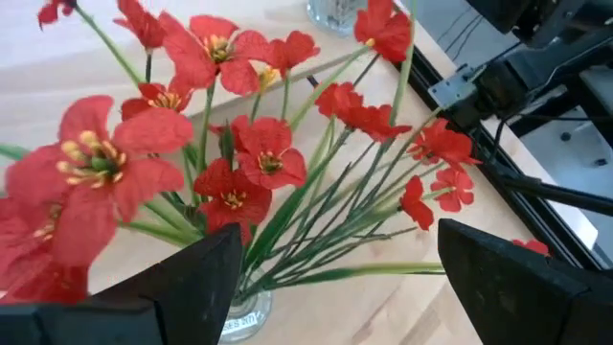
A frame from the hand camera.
How far ahead along the tool axis is the stem near (116, 53) from the TCP?
Options: 0.201 metres | 0.140 metres
Answer: 0.140 metres
wrist view, how much up or down to line the jaws with the stem near (116, 53)?
Options: 0.063 metres up | 0.063 metres down
Answer: 0.063 metres up
Horizontally speaking, is the stem near (116, 53) right of the tool tip?
Options: No | Yes
Answer: No
